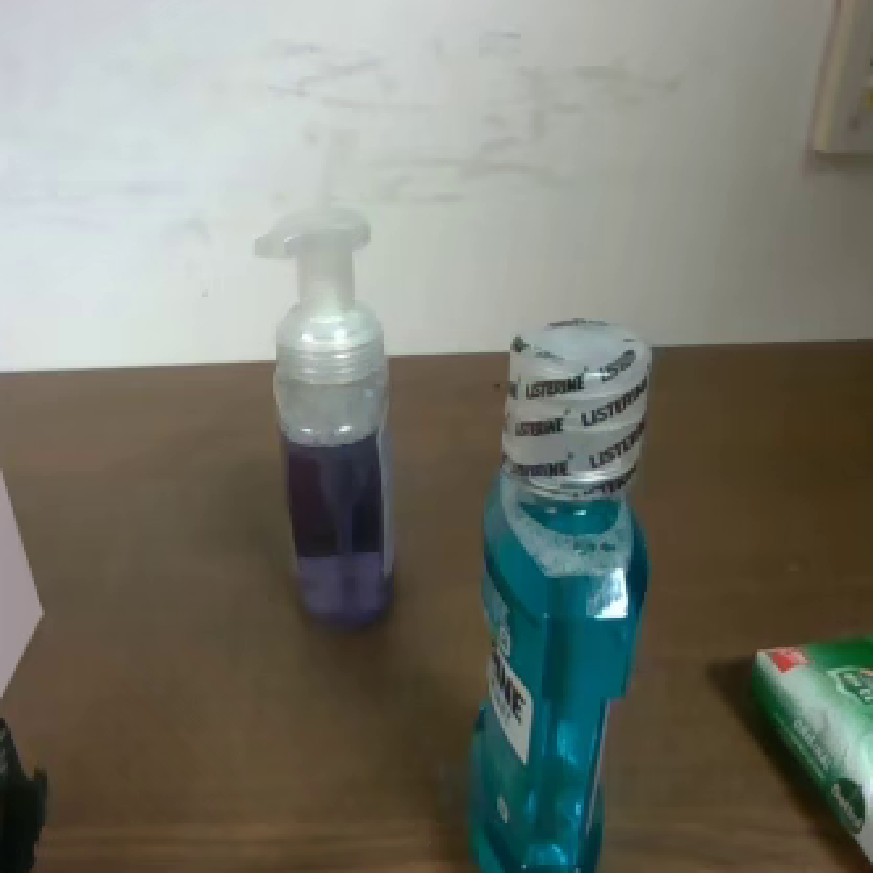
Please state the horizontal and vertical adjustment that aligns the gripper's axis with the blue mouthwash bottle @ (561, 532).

2.9 cm to the right, 2.4 cm down

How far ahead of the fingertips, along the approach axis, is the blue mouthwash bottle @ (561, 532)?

9.4 cm

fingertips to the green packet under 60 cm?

Yep

